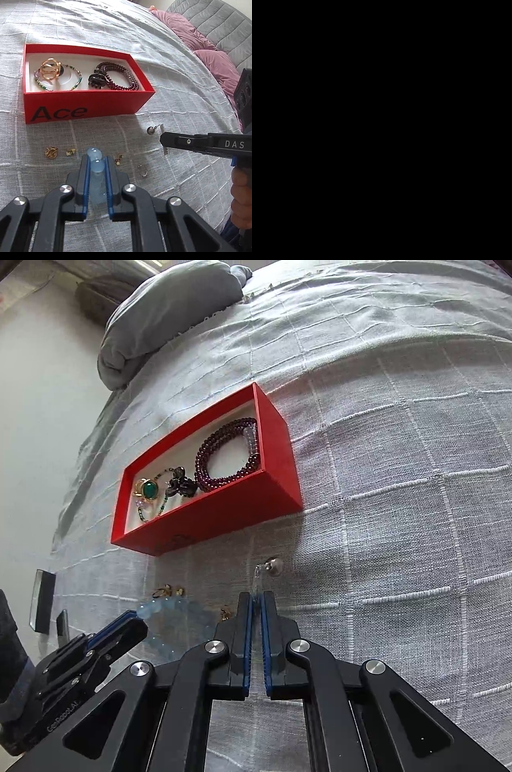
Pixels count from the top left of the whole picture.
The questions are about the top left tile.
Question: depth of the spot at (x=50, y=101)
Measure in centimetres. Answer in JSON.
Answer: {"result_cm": 13.7}

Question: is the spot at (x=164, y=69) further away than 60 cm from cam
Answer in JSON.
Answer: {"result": false}

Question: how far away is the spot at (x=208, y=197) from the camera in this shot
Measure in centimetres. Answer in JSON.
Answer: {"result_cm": 25.2}

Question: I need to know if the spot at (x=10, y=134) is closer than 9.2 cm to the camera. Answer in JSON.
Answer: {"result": false}

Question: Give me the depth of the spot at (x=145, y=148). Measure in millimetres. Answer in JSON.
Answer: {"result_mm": 228}

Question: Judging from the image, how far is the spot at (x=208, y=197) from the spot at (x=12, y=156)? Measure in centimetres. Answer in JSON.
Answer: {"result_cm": 34.3}

